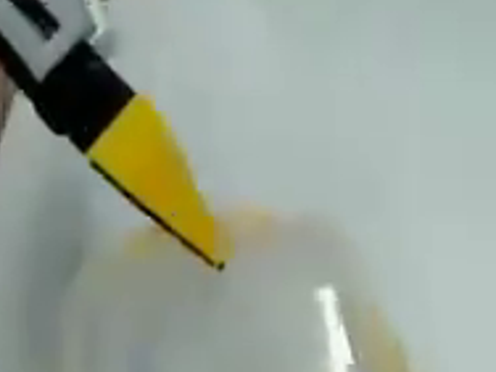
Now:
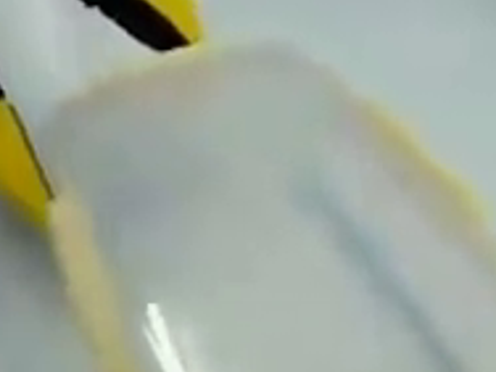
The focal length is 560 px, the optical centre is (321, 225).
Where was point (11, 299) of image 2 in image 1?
[192, 359]
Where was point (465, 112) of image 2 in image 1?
out of view
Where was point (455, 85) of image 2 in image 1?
out of view
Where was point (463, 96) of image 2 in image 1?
out of view
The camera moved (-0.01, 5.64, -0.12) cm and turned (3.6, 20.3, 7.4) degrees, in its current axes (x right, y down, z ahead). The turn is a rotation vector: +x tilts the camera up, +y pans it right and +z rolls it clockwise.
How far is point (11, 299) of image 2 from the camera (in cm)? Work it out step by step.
Same point in image 1: (192, 359)
Lens distortion: too large to triangulate
Depth ≈ 20.7 cm
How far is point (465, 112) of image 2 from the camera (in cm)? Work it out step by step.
Same point in image 1: out of view, so can't triangulate
Depth ≈ 30.5 cm
